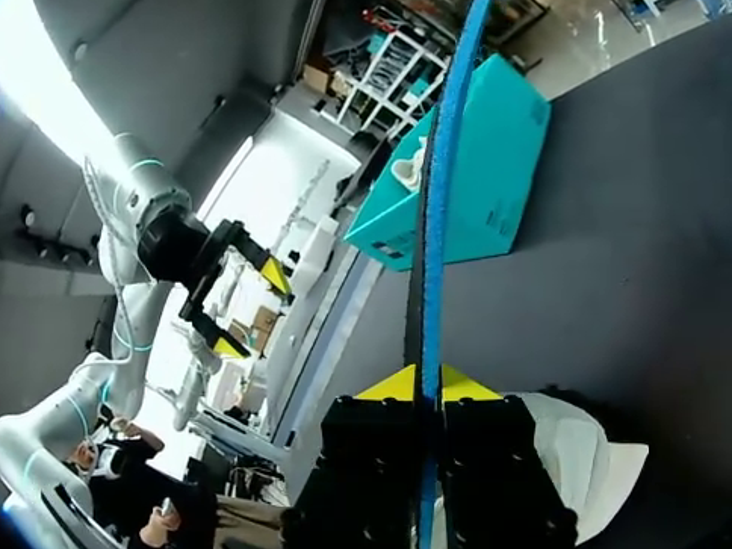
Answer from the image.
The distance from the camera to the surface at (276, 347) is 239.7 cm.
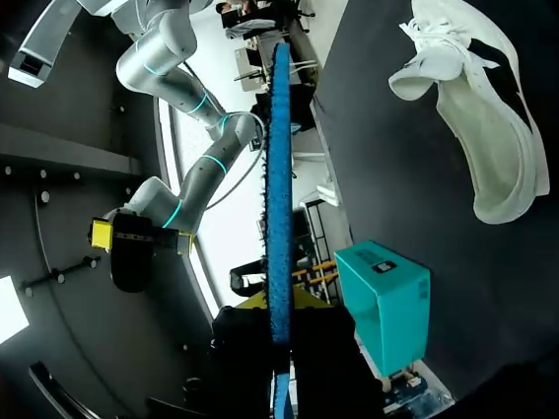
The distance from the camera to the surface at (316, 281) is 278.2 cm.
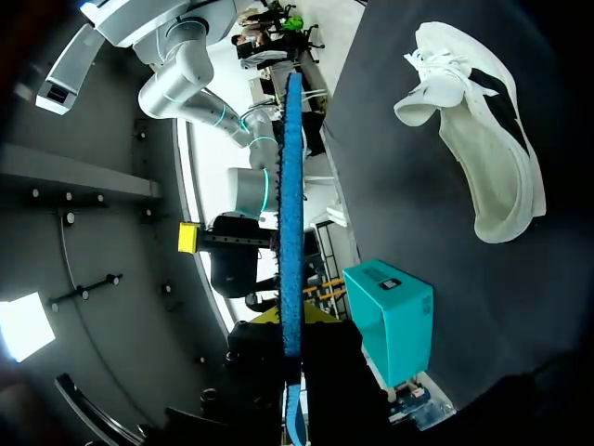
The distance from the camera to the surface at (390, 301) is 38.9 cm.
